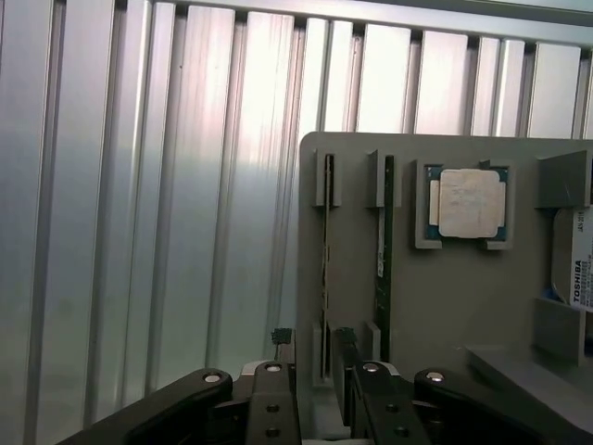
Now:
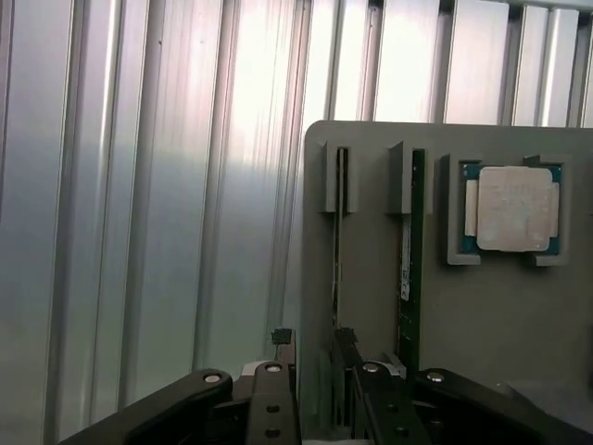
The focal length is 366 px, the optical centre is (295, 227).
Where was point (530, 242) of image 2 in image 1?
[482, 230]
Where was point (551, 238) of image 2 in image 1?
[499, 227]
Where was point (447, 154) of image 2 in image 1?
[414, 159]
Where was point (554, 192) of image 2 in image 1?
[501, 190]
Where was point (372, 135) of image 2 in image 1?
[353, 144]
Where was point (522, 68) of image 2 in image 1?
[479, 87]
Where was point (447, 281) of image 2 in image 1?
[416, 262]
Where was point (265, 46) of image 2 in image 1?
[267, 71]
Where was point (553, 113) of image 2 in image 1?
[505, 124]
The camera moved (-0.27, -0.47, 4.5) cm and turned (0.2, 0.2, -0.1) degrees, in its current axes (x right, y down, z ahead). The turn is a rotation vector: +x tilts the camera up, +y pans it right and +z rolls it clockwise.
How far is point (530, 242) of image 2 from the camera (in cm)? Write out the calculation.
Match in image 1: (482, 230)
Lens distortion: small
With the camera's turn undone = (482, 230) rotated by (-0.2, -0.2, 0.1) degrees = (480, 232)
Shift in x = 480 - 530 = -50 px
Pixels from centre = 480 - 295 = 185 px
Depth = (focal length * move right - pixels from centre * move ahead) / shift = (366 * (-0.27) - 185 * 4.5) / (-50) = (-98.82 - 832.5) / (-50) = -931.32 / (-50) = 18.6 cm
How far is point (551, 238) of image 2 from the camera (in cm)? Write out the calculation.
Match in image 1: (499, 227)
Lens distortion: small
With the camera's turn undone = (499, 227) rotated by (-0.2, -0.2, 0.1) degrees = (497, 229)
Shift in x = 497 - 551 = -54 px
Pixels from centre = 497 - 295 = 202 px
Depth = (focal length * move right - pixels from centre * move ahead) / shift = (366 * (-0.27) - 202 * 4.5) / (-54) = (-98.82 - 909) / (-54) = -1007.82 / (-54) = 18.7 cm
